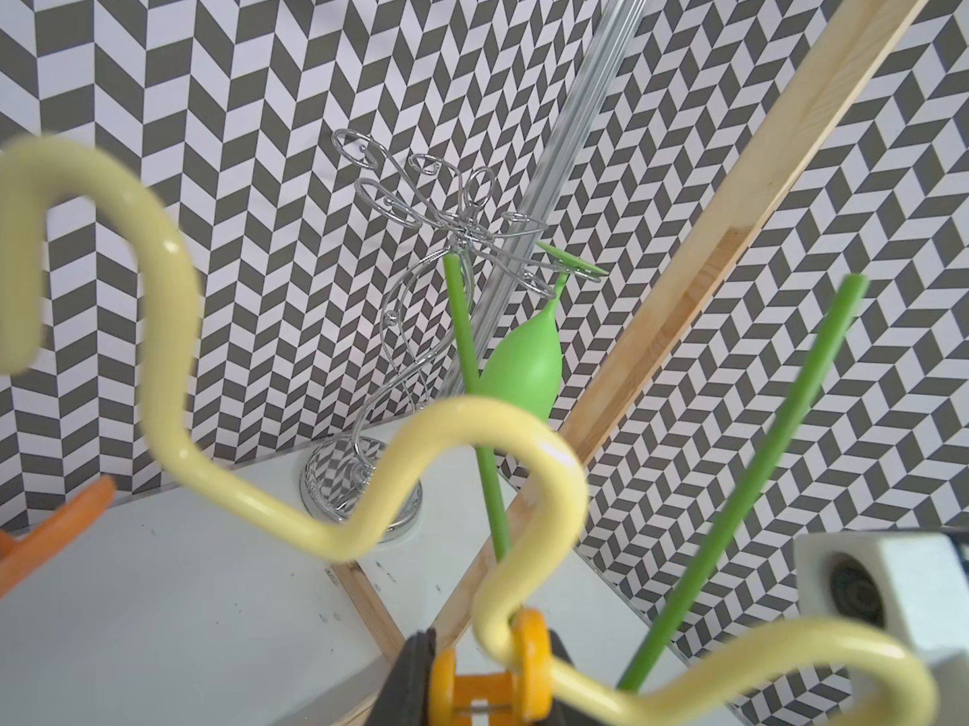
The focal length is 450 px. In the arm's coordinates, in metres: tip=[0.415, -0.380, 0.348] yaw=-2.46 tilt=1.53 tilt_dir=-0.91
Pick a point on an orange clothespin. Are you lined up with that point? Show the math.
Orange clothespin: at (478, 704)
Spot straight below the gripper: below the picture
Offset right in the picture: about 0.000 m
Offset up in the picture: about -0.014 m, ignoring height (the point only appears above the landing spot because of the viewpoint)
Picture right, in the arm's axes = (cos(yaw), sin(yaw)) = (cos(-2.46), sin(-2.46)) = (-0.777, -0.630)
Picture up, in the arm's axes = (-sin(yaw), cos(yaw)) = (0.630, -0.777)
Move = offset right * picture right + offset up * picture up = 0.000 * (-0.777, -0.630) + (-0.014) * (0.630, -0.777) = (-0.009, 0.011) m
New position = tip + move = (0.415, -0.380) + (-0.009, 0.011) = (0.406, -0.369) m
Length of the move = sqrt((-0.009)^2 + 0.011^2) = 0.014 m
Lined up (within 0.02 m)? 0.014 < 0.02, so yes
